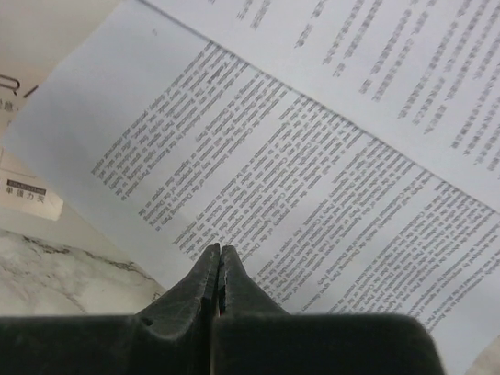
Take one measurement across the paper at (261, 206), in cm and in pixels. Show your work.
Physical size ≈ 30.5 cm
Edge pixels: (45, 82), (492, 339)
Size in pixels = √((492 - 45)² + (339 - 82)²) = 516 px
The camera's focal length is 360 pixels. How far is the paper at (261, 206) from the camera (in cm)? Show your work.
Depth = focal length × physical size / size in pixels = 360 × 30.5 / 516 = 21.3 cm
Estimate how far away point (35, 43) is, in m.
0.192
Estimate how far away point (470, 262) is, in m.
0.216
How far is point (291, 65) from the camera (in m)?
0.199
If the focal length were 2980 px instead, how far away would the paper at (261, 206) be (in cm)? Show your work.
Depth = focal length × physical size / size in pixels = 2980 × 30.5 / 516 = 176.1 cm
